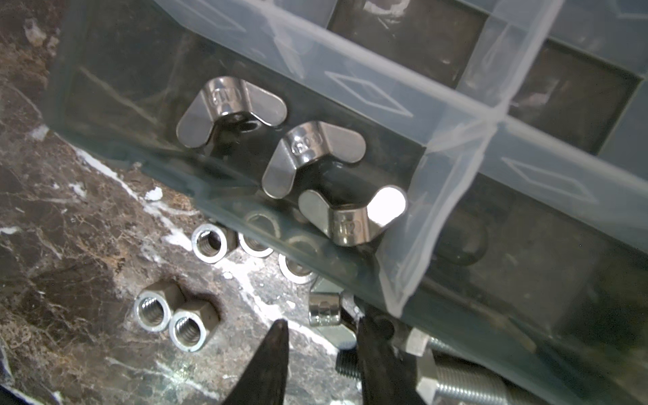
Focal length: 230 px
[request] Tell me the distance from the viewpoint to the silver hex-head screw near (x=459, y=385). No need to be exact.
[reply] 11 cm.
[request] How far from the camera would you say the spot at pixel (x=451, y=222) is? No need to be exact.
[reply] 12 cm.
[request] Give me the depth of the black screw near (x=346, y=365). No need to be exact.
[reply] 12 cm.
[request] Of the spot at pixel (x=427, y=17) and the spot at pixel (x=175, y=268), which one is farther from the camera?
[reply] The spot at pixel (x=175, y=268).
